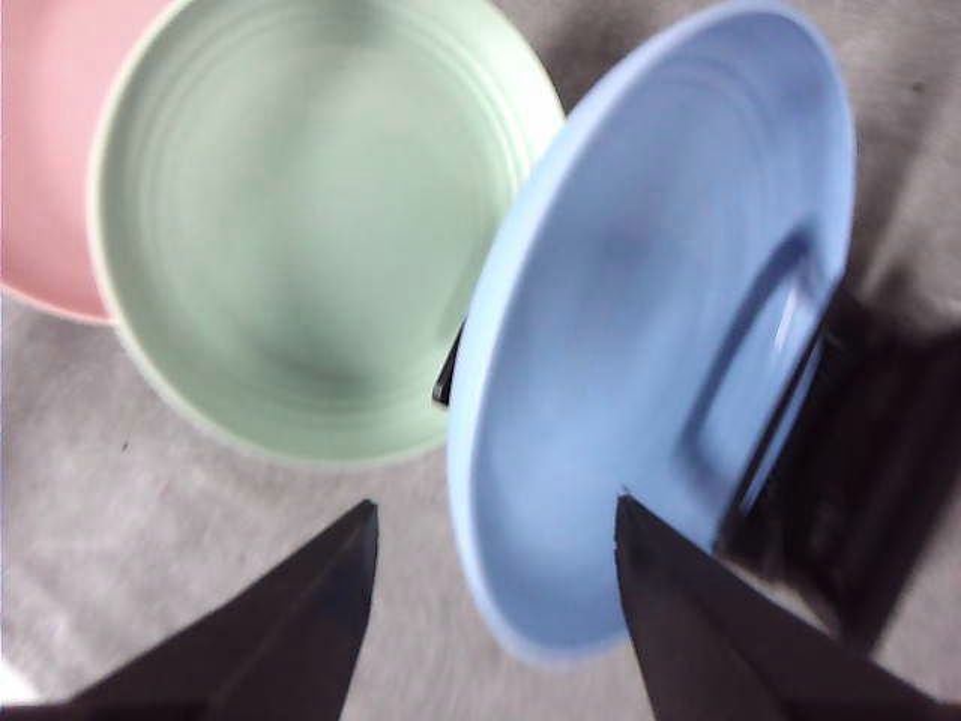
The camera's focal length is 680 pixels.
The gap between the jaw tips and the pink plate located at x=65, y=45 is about 34.1 cm.
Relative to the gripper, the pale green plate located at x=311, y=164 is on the left.
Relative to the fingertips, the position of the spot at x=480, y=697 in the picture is lower.
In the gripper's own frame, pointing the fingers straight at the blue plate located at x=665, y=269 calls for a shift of 5.4 cm to the right and 2.1 cm up.
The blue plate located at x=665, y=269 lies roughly 12.0 cm from the fingertips.
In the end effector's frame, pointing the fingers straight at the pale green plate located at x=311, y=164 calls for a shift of 7.4 cm to the left and 4.6 cm up.
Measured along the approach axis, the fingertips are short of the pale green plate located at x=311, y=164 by 18.2 cm.
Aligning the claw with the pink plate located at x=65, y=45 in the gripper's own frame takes 20.6 cm to the left and 9.5 cm up.
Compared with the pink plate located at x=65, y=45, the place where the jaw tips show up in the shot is lower.
